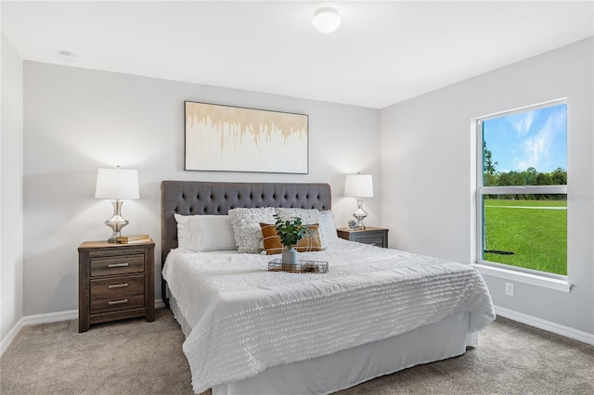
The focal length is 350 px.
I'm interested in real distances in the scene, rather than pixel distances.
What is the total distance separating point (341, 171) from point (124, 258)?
9.45ft

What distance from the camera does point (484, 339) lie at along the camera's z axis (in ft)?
9.36

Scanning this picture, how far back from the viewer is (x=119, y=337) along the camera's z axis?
2.89m

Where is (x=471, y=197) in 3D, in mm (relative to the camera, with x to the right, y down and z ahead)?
(1925, -5, 3830)

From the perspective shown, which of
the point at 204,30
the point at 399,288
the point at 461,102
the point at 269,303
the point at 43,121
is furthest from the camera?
the point at 461,102

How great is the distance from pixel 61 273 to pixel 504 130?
4687 millimetres

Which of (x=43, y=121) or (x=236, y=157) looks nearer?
(x=43, y=121)

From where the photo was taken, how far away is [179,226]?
138 inches

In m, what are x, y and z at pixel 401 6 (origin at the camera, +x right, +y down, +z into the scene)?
(0.70, -1.29, 2.34)

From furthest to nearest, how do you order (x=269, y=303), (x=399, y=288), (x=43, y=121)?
(x=43, y=121) → (x=399, y=288) → (x=269, y=303)

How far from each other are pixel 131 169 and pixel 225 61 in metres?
1.48

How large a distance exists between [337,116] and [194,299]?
3377mm

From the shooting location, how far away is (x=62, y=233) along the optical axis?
3367 mm

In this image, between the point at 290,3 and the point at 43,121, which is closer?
the point at 290,3

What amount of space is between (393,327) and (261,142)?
2.74 metres

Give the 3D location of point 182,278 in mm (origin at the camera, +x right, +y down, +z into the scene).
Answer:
(-863, 612, 2621)

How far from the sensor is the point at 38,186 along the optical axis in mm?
3273

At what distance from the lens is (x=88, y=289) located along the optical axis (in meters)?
3.02

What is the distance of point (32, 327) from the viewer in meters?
3.14

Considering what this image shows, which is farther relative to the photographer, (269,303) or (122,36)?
(122,36)

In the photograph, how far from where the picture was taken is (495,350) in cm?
264

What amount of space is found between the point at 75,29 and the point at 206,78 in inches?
51.2

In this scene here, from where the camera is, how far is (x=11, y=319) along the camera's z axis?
9.50 feet
